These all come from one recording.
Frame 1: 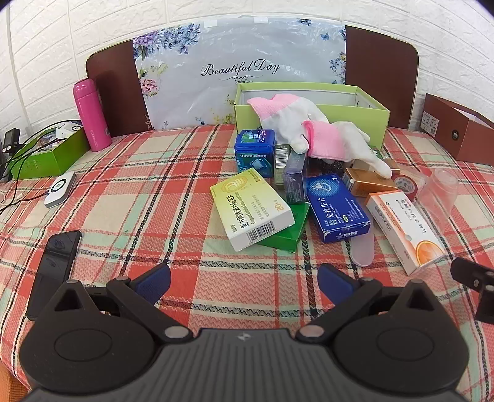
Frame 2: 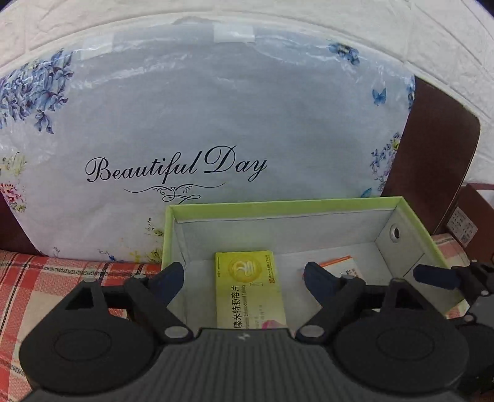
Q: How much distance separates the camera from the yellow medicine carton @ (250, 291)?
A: about 22.0 centimetres
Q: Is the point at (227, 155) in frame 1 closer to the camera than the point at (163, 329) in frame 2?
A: no
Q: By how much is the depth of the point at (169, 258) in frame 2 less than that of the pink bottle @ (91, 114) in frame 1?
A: 26.9 centimetres
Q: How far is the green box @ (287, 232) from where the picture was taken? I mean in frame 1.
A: about 23.1 centimetres
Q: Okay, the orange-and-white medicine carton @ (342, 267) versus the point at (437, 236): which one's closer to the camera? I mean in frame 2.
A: the orange-and-white medicine carton @ (342, 267)
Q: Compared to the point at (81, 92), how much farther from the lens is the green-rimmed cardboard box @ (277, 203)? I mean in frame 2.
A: about 8.6 centimetres
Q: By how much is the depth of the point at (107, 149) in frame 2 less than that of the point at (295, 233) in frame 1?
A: 6.1 centimetres
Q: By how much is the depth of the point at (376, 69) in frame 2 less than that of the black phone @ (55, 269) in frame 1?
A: 6.8 centimetres
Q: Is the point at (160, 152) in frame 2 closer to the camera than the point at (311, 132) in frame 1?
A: yes
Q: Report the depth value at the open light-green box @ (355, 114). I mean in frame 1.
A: about 32.9 centimetres
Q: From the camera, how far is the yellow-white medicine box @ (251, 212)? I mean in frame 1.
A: about 22.5 centimetres
